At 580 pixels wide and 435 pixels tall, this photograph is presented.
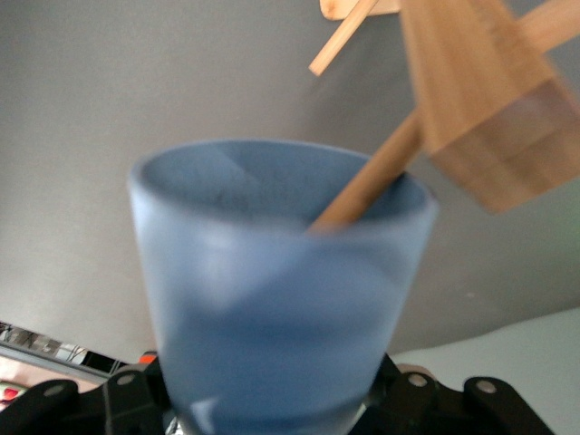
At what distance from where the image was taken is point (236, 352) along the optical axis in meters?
0.091

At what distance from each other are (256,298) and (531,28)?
87 millimetres

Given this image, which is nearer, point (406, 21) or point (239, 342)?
point (239, 342)

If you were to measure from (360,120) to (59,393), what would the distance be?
418 millimetres

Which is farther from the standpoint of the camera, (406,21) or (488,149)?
(406,21)

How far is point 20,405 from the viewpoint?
96 millimetres

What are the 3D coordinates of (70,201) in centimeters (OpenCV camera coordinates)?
(-42.5, -3.3, 66.4)

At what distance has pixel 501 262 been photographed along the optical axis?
61.2 centimetres

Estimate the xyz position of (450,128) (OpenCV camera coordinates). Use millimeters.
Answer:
(33, -19, 73)

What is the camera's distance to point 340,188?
153 millimetres

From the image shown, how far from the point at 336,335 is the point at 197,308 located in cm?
3.8

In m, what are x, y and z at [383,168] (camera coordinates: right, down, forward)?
(0.028, -0.016, 0.109)

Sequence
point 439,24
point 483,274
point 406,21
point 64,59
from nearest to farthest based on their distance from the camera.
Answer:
point 439,24, point 406,21, point 64,59, point 483,274

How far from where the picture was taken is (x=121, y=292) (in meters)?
0.925

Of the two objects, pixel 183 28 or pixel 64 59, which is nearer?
pixel 183 28

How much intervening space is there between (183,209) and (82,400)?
7.2 cm

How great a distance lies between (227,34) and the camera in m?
0.392

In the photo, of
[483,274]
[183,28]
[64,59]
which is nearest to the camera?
[183,28]

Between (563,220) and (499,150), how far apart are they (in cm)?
58.0

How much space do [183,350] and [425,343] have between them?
0.911 meters

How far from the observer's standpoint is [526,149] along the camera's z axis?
7.0 centimetres

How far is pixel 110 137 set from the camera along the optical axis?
0.530 m

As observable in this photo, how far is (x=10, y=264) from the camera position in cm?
89.6
